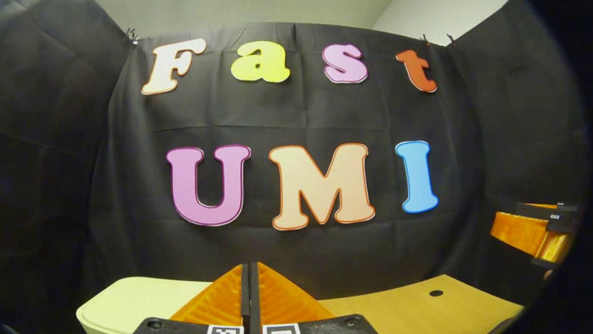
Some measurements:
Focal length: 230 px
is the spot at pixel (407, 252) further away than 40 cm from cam yep
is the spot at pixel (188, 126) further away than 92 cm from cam nope
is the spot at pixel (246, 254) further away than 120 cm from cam nope
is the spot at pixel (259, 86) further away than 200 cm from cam nope
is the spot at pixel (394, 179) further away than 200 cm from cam nope
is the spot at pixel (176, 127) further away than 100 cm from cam nope
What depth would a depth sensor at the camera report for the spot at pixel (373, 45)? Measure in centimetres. 82.3
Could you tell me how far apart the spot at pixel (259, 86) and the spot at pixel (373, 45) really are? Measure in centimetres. 56.4
